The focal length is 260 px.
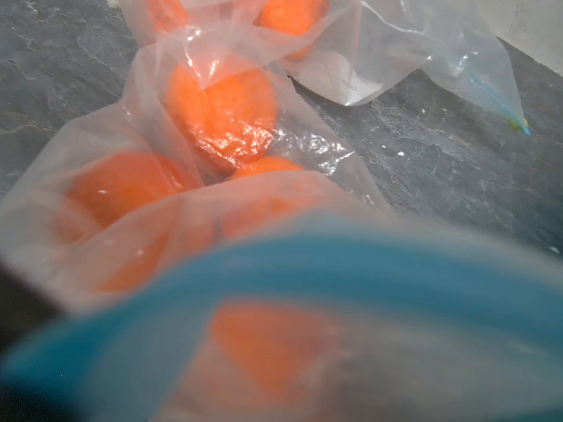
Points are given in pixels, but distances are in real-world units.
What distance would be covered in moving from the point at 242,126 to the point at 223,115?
0.042 ft

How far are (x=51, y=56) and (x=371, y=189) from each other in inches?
12.06

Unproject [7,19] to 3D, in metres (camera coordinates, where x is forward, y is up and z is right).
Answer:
(0.218, 0.175, -0.266)

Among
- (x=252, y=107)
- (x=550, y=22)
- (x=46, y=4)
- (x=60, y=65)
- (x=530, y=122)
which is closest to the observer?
(x=252, y=107)

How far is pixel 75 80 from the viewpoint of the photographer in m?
0.206

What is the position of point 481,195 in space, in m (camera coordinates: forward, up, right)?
(0.250, 0.013, 0.173)

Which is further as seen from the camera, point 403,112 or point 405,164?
point 403,112

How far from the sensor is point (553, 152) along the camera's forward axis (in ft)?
0.975

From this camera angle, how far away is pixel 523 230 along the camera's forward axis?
0.794 ft

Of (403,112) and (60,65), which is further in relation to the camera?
(403,112)

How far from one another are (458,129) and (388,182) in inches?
4.52

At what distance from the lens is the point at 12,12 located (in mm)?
223

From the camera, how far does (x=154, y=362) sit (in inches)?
5.02

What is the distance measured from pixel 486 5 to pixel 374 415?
0.537 m

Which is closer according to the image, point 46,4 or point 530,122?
point 46,4

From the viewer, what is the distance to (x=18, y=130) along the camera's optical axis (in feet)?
0.573

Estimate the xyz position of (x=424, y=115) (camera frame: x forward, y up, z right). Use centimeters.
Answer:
(28.1, 9.2, 14.3)

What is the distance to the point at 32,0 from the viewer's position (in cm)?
23.4

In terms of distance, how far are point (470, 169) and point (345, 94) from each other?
0.131m

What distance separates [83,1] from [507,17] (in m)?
0.548

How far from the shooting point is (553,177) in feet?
0.921

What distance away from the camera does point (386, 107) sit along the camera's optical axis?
27.3 cm

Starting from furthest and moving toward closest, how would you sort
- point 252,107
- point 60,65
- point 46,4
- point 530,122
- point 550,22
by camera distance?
point 550,22 → point 530,122 → point 46,4 → point 60,65 → point 252,107
